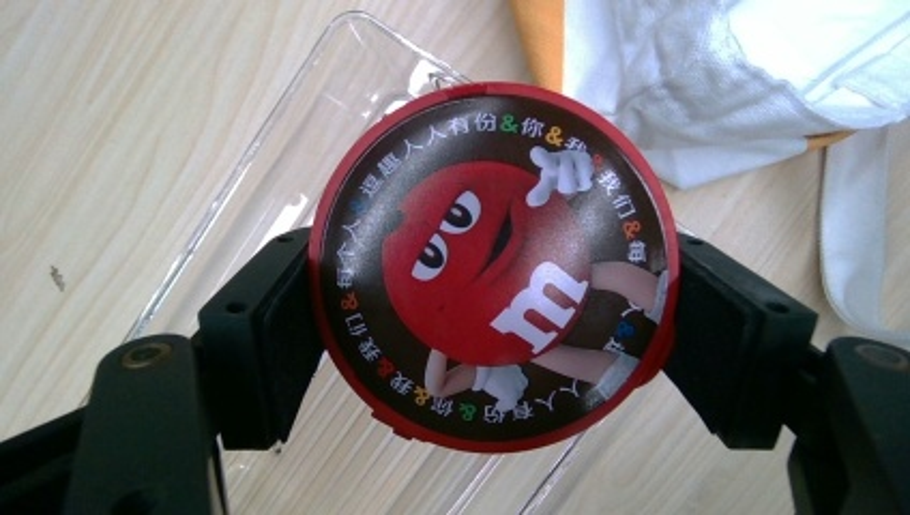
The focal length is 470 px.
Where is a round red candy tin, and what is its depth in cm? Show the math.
Pixel: (494, 258)
Edge pixels: (493, 84), (493, 451)
Apparent size = 451 - 84 = 367 px
Physical size ≈ 5.9 cm
Distance from the camera = focal length × physical size / apparent size = 470 × 5.9 / 367 = 7.6 cm
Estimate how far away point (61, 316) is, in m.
0.265
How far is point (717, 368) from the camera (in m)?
0.072
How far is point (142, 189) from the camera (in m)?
0.259
